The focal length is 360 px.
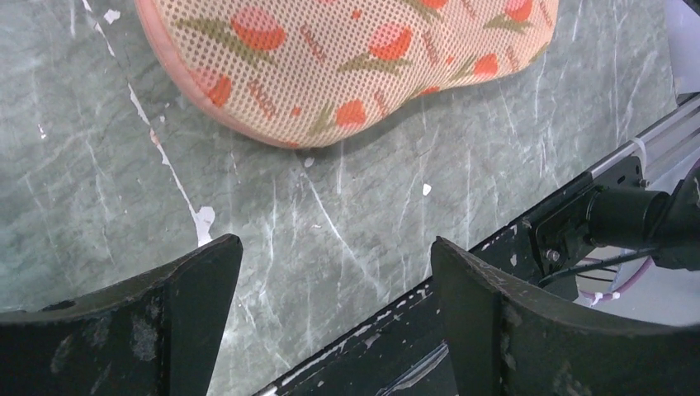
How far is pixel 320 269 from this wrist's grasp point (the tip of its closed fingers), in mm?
123

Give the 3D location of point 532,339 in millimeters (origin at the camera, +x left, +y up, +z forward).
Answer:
(-35, -26, 67)

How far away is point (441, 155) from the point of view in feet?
1.007

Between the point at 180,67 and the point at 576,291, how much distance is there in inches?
17.47

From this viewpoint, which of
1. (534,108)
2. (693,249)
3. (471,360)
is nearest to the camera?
(471,360)

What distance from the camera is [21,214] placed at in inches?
7.40

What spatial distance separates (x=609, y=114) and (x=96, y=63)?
49.4 centimetres

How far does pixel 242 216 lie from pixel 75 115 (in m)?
0.108

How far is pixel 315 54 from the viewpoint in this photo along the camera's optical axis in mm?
203

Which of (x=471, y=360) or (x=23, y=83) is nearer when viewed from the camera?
(x=471, y=360)

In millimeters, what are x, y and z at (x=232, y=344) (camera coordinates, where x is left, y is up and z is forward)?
(80, -98, 242)

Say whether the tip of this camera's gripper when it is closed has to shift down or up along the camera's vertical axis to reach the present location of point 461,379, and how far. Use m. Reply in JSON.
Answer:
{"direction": "down", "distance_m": 0.038}

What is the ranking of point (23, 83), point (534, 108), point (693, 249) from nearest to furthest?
point (23, 83) < point (693, 249) < point (534, 108)

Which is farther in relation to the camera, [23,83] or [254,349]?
[254,349]

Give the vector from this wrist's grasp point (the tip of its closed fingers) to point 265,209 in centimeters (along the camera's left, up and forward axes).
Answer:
(5.1, 1.1, 9.5)

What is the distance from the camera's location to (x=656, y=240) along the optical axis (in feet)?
1.040

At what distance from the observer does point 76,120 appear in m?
0.195

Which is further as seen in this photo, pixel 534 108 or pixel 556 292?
pixel 556 292

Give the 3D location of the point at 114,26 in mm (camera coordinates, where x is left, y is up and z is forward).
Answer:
(133, 98, 200)

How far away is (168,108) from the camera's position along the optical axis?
21.5 centimetres

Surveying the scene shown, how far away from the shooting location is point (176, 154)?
21.8cm

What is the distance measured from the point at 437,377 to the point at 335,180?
0.201 metres

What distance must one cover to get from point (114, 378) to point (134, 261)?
0.541 ft

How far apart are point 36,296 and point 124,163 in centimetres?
8.5

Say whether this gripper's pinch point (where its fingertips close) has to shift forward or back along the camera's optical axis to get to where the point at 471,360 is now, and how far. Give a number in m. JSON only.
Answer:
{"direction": "back", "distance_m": 0.050}

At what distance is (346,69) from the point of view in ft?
0.691

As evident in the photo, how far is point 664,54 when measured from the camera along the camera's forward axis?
0.453m
